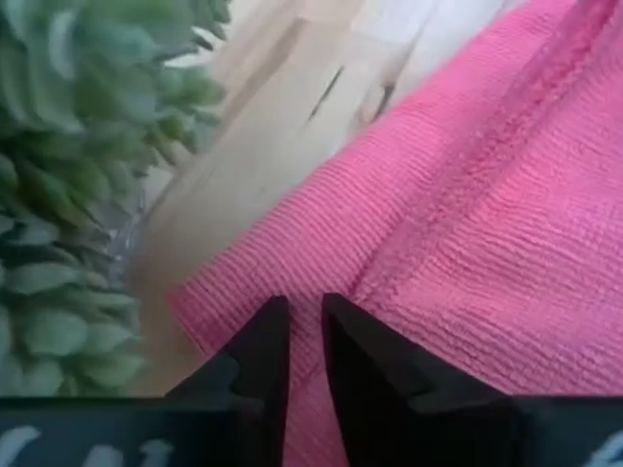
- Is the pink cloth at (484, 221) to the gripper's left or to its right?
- Right
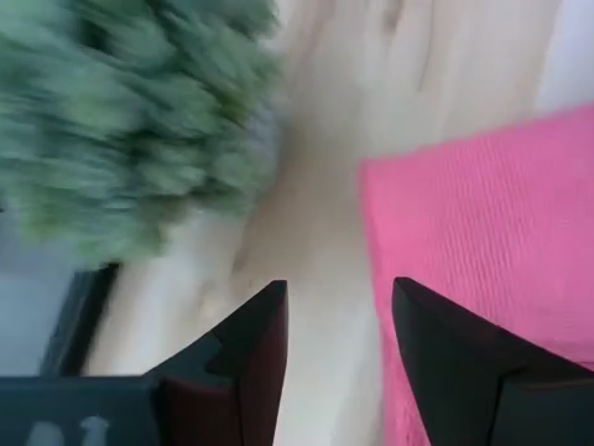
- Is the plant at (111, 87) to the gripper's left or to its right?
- Left
